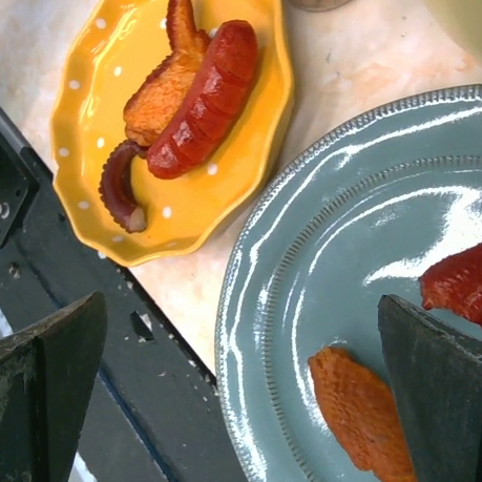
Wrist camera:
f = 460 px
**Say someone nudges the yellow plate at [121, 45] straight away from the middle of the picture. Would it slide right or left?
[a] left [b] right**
[a]

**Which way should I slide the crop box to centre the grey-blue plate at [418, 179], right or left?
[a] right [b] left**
[a]

